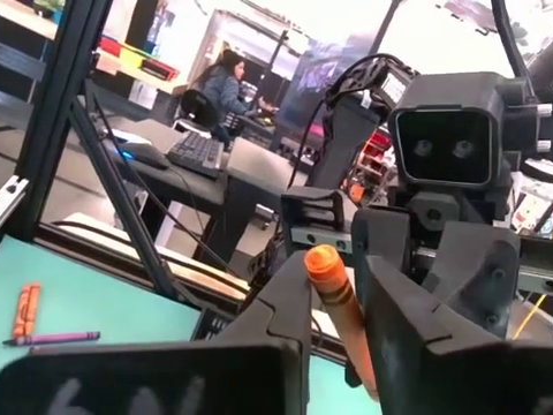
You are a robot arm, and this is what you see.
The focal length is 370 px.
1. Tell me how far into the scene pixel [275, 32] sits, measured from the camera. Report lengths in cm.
324.8
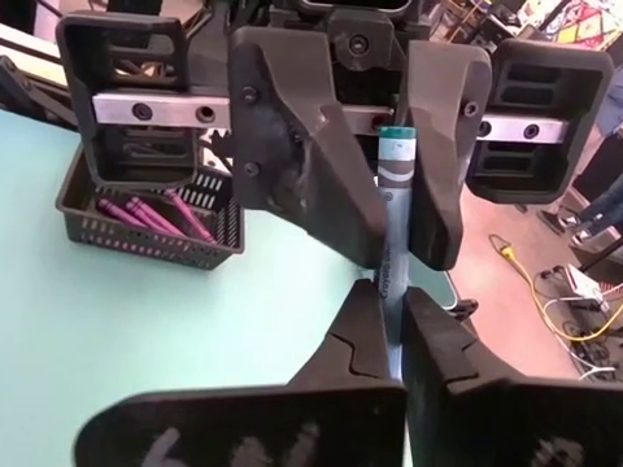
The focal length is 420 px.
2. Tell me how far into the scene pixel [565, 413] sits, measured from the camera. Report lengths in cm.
3.7
